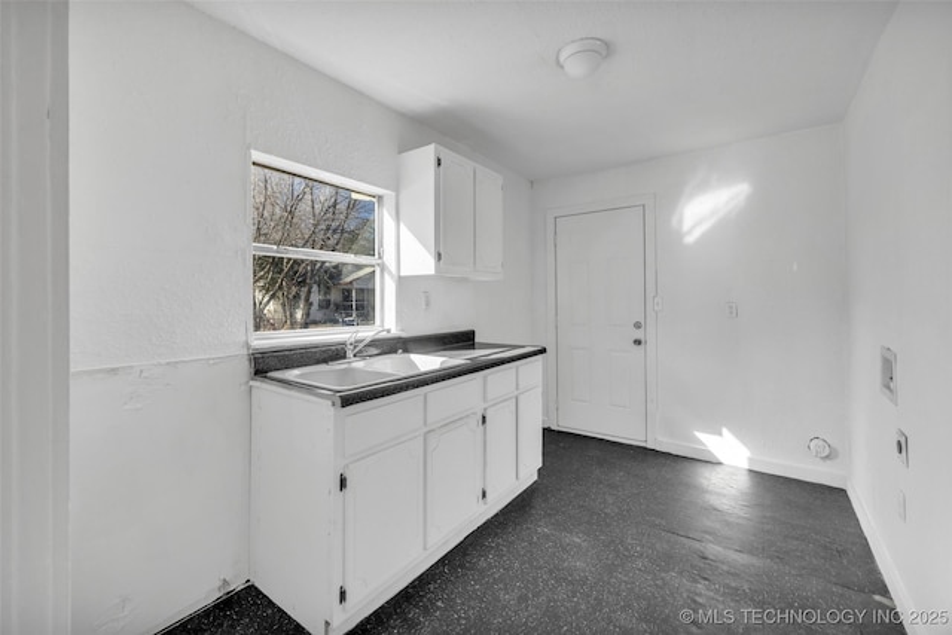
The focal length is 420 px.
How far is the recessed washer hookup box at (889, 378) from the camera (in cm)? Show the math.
Edges: (888, 347), (888, 399)
Physical size ≈ 22.3 cm
Size in pixels = 399 - 347 = 52 px
Depth = focal length * physical size / size in pixels = 420 * 22.3 / 52 = 180.1 cm
